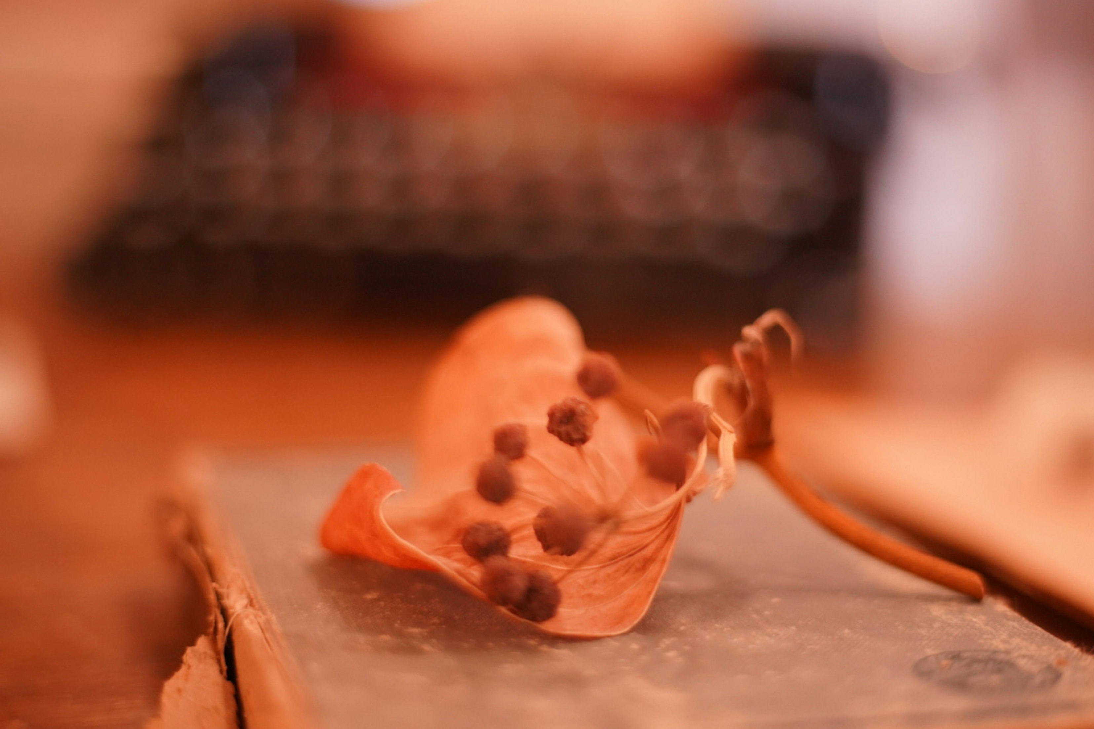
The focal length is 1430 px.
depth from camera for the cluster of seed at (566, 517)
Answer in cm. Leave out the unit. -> 17.1
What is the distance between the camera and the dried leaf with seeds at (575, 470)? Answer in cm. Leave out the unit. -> 18.7
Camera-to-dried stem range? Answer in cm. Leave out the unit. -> 19.7
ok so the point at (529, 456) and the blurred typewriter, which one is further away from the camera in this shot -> blurred typewriter
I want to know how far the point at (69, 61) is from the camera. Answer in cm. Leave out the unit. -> 72.2
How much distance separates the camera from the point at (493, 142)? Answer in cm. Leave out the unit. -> 65.3
